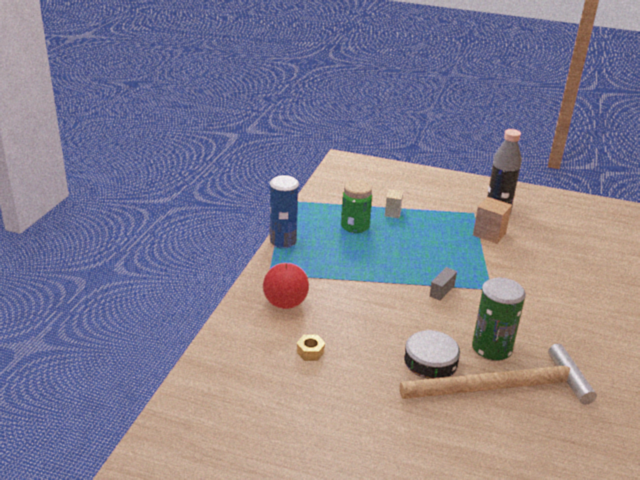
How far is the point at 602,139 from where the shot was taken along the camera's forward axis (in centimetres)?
370.6

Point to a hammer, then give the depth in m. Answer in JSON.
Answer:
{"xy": [508, 380], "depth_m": 1.143}

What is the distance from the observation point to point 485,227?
150.7 centimetres

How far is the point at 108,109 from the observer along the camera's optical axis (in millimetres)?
3757

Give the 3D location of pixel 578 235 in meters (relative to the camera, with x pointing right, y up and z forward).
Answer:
(0.530, 0.009, 1.553)

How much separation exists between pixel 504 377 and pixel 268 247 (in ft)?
1.746

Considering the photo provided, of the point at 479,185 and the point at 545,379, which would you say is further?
the point at 479,185

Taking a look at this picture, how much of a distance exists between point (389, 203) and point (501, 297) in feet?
1.523

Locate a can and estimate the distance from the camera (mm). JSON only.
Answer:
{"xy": [431, 355], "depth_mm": 1162}

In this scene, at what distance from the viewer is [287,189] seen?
1.389 metres

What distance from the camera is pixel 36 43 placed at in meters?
2.633

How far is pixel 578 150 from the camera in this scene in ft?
11.762

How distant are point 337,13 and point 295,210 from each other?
425.1cm

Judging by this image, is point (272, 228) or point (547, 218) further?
point (547, 218)

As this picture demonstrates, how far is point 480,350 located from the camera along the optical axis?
1208 millimetres

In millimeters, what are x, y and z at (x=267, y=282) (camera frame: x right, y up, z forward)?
(-88, -71, 1272)

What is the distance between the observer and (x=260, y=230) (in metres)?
2.852

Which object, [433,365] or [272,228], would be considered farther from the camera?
[272,228]

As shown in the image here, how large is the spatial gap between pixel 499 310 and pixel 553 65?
12.577 ft
